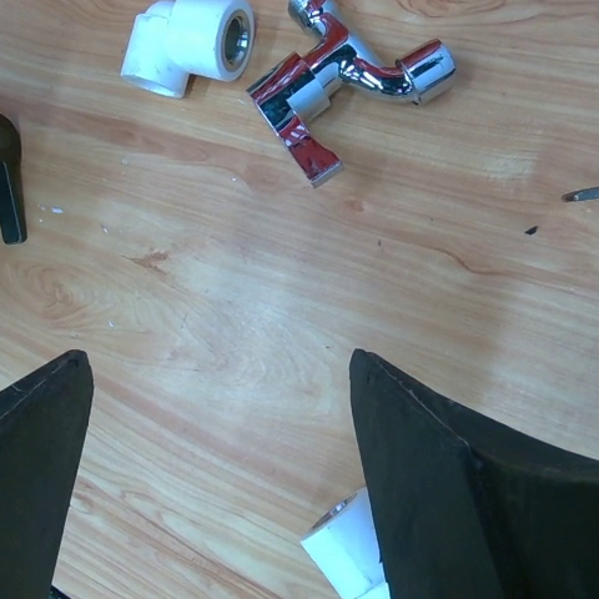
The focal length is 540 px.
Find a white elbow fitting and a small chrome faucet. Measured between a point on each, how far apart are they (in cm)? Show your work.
White elbow fitting: pixel (192, 34), depth ≈ 24.9 cm
Small chrome faucet: pixel (291, 92), depth ≈ 24.0 cm
Difference in the image plane ≈ 5.4 cm
Depth difference = 24.9 − 24.0 = 0.9 cm
Distance = √(difference in the image plane² + depth difference²) = √(5.4² + 0.9²) = 5.5 cm
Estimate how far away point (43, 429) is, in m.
0.109
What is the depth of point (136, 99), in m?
0.302
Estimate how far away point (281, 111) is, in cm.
23.9
